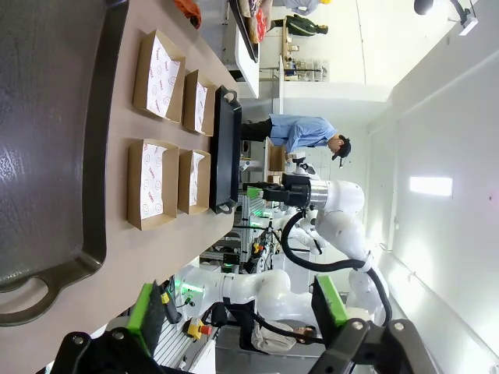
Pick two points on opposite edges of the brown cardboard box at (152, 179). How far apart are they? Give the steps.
True size ≈ 15.7 cm
Endpoints: (151, 227), (154, 140)
Size in pixels = √((154 - 151)² + (227 - 140)²) = 87 px
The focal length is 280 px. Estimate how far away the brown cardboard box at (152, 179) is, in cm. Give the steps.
Distance = focal length · true size / size in pixels = 280 · 15.7 / 87 = 50.5 cm
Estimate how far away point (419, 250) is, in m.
2.956
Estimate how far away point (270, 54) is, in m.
4.392
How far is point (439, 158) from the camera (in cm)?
267.7
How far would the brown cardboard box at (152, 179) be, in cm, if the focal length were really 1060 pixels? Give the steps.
Distance = focal length · true size / size in pixels = 1060 · 15.7 / 87 = 191.3 cm
